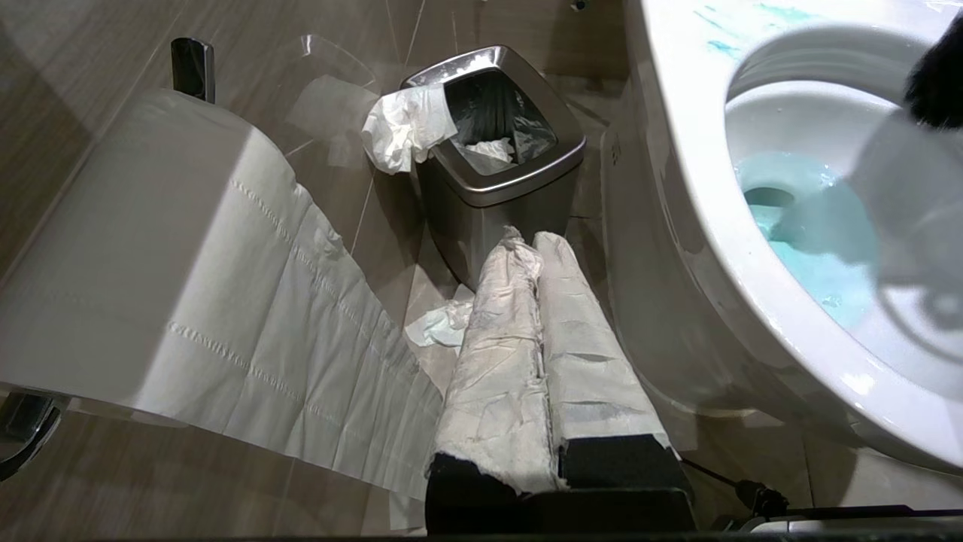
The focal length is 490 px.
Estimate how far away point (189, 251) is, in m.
0.153
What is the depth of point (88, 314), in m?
0.135
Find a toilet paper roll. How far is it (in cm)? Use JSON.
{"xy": [192, 313], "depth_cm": 15.2}
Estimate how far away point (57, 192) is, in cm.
20.1
